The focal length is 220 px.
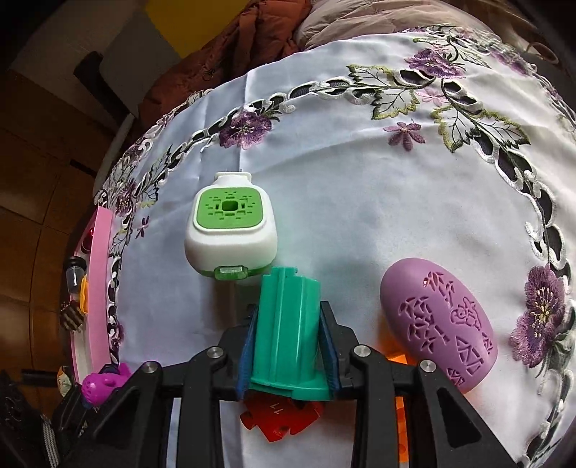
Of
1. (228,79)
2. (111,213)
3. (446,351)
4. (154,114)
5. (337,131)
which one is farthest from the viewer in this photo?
(154,114)

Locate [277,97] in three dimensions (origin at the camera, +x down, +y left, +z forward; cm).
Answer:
(-15.4, 0.9, 18.2)

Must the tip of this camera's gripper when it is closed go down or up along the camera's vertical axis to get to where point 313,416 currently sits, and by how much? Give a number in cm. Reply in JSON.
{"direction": "down", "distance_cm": 4.5}

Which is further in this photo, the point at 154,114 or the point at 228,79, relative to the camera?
the point at 154,114

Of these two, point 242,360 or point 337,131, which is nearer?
point 242,360

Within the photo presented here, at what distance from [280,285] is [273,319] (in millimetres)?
15

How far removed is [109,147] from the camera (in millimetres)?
611

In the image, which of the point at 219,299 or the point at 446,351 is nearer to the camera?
the point at 446,351

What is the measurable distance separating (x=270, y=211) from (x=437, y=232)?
0.094m

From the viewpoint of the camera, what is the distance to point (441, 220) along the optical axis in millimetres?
101

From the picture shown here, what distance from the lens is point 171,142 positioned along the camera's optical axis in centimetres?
24.5

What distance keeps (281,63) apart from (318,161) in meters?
0.188

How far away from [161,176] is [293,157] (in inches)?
6.76

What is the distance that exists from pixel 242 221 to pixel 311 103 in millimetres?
134

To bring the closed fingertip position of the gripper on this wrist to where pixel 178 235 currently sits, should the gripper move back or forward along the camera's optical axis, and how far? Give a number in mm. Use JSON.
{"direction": "forward", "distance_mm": 51}

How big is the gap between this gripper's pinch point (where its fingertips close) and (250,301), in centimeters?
2.5

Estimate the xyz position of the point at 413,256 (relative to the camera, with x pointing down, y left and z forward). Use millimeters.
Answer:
(3, -67, 104)

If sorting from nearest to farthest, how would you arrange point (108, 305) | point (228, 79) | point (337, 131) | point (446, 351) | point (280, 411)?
point (446, 351) < point (280, 411) < point (337, 131) < point (108, 305) < point (228, 79)

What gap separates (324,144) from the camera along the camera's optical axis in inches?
5.67

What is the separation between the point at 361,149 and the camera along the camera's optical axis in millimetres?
131

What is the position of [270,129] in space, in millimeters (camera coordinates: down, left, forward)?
(-106, 14, 171)

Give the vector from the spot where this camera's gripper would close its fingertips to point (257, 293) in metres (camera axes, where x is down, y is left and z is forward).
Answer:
(-0.011, 0.019, 0.005)

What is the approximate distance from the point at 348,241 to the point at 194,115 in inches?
10.71

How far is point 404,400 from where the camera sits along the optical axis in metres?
0.062

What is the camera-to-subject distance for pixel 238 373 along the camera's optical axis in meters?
0.068

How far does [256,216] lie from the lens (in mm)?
110

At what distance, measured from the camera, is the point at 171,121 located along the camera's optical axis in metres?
0.272
